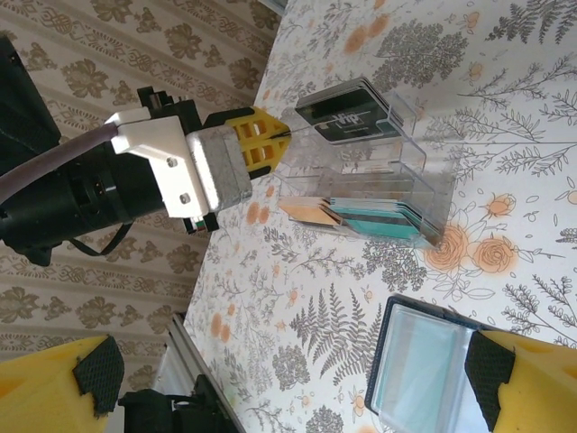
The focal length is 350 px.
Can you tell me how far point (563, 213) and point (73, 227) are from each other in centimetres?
32.7

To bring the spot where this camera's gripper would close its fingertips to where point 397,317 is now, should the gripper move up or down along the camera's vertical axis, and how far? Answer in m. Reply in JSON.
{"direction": "down", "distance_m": 0.050}

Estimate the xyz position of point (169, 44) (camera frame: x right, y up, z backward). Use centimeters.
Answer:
(-23.5, 33.2, -67.5)

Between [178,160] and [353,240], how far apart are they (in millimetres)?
256

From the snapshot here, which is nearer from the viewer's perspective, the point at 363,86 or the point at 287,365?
the point at 363,86

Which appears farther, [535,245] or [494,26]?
[494,26]

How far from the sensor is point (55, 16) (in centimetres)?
57.8

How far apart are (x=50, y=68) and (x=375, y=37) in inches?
20.93

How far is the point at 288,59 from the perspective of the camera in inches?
25.10

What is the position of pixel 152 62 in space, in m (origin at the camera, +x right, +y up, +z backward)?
(-0.264, 0.293, -0.666)

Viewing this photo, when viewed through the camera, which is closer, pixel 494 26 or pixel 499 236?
pixel 499 236

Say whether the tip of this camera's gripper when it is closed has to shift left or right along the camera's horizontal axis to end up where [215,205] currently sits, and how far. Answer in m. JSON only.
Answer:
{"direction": "left", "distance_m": 0.040}

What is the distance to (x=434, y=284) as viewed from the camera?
0.980 feet

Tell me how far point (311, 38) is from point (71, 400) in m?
0.620

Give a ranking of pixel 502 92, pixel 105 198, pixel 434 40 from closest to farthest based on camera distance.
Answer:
1. pixel 105 198
2. pixel 502 92
3. pixel 434 40

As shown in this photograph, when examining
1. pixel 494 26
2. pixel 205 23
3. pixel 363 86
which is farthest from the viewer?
pixel 205 23

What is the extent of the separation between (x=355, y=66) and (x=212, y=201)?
369 millimetres

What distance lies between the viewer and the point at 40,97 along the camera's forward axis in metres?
0.201

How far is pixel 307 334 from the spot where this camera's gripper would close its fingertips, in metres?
0.335

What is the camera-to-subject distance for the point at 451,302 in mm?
282

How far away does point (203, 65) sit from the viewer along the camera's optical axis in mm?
715

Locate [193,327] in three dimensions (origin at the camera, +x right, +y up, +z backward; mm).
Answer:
(-190, -215, -681)

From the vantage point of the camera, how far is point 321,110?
0.991ft

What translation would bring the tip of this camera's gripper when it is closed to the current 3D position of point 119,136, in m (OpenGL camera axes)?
(-0.081, 0.073, -0.069)

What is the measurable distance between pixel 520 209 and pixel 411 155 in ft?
0.383

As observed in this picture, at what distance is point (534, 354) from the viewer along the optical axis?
0.247 feet

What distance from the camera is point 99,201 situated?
226 mm
